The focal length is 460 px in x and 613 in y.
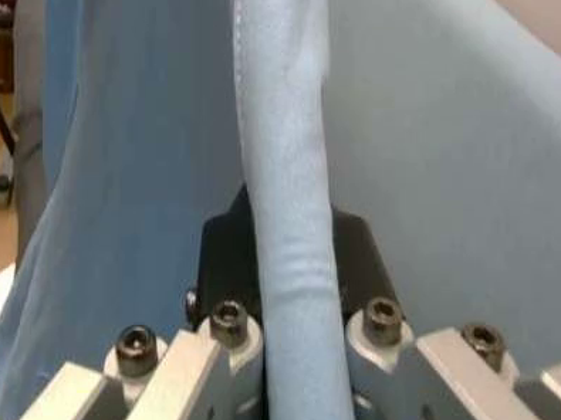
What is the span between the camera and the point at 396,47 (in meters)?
0.84

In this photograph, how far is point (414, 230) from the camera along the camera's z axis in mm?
800

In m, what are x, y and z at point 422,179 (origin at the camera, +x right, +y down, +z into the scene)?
(0.230, -0.037, 0.787)

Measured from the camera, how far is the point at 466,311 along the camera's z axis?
27.68 inches

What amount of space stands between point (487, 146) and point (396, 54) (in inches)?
8.83

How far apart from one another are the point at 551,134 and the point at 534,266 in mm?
126

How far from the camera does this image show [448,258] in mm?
737

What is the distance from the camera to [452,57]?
0.74m

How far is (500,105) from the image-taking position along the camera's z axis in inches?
26.47

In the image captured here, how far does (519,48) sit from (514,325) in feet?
0.94

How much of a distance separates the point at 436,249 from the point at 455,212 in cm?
5.5

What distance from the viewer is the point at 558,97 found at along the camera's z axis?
0.63 m

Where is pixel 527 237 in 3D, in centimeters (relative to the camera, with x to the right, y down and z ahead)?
(31.8, 2.7, 63.5)

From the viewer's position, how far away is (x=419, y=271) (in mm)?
782

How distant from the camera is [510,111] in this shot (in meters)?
0.66

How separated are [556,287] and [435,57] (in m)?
0.32

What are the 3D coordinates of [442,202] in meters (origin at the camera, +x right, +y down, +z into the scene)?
(0.249, -0.009, 0.751)
